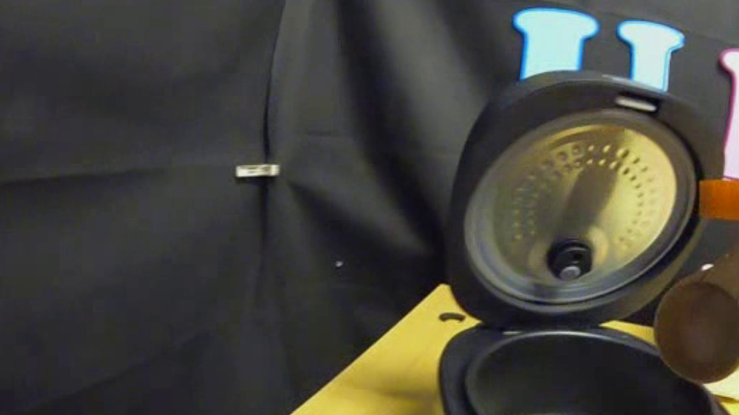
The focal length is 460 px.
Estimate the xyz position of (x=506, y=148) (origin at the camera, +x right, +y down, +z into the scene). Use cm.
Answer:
(9.8, -5.0, 31.4)

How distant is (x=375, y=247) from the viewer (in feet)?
3.217

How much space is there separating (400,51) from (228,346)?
80.5 centimetres

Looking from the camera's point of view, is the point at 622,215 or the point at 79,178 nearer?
the point at 622,215

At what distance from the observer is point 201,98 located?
80.3 centimetres

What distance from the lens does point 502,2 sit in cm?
81.5

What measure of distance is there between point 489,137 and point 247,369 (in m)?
0.897

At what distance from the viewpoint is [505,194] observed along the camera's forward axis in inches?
13.68

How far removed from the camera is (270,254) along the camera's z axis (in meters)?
1.009

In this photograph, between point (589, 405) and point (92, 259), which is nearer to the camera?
point (589, 405)

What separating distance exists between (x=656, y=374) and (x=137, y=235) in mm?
789

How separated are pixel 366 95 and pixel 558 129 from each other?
707 millimetres

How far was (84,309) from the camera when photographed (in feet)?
2.049

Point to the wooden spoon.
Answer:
(712, 321)

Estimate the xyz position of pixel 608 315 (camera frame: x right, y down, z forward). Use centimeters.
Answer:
(23.4, 11.9, 38.9)

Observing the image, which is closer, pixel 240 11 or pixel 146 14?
pixel 146 14

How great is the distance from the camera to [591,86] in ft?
0.903

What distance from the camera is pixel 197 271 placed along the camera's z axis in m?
0.847
